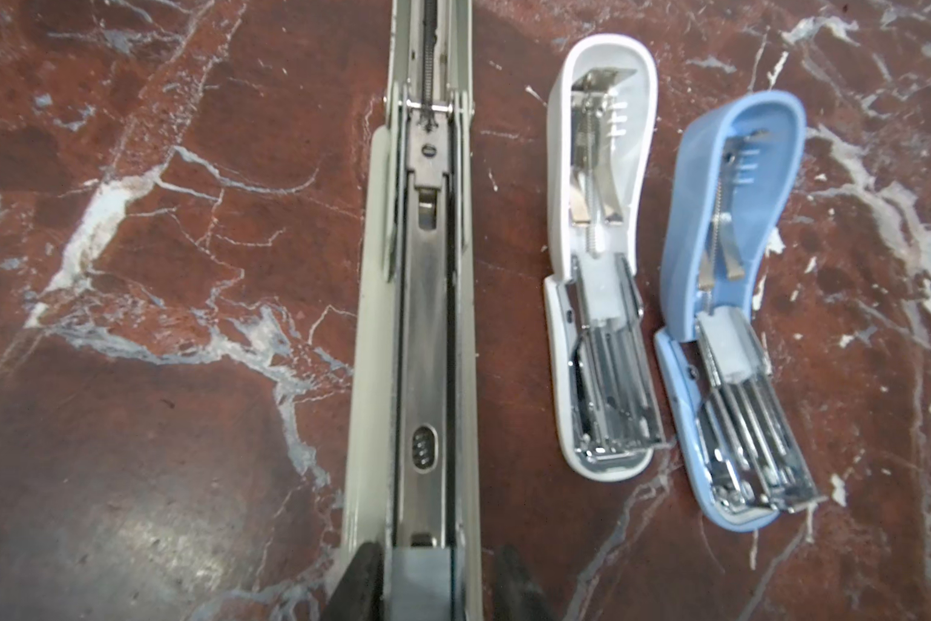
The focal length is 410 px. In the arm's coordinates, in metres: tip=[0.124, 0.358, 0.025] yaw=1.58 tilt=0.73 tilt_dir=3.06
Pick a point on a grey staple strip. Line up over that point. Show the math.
Grey staple strip: at (423, 591)
Where the gripper would land: (427, 562)
Offset right in the picture ≈ -0.002 m
Offset up in the picture ≈ -0.001 m
Picture right, in the arm's axes = (cos(yaw), sin(yaw)) = (cos(1.58), sin(1.58)) = (-0.009, 1.000)
Picture up, in the arm's axes = (-sin(yaw), cos(yaw)) = (-1.000, -0.009)
Move = offset right × picture right + offset up × picture up = -0.002 × (-0.009, 1.000) + (-0.001) × (-1.000, -0.009) = (0.001, -0.002) m
New position = tip + move = (0.124, 0.358) + (0.001, -0.002) = (0.125, 0.356) m
Length of the move = √(0.001² + (-0.002)²) = 0.002 m
Lined up before moving (within 0.02 m)? 0.002 < 0.02, so yes
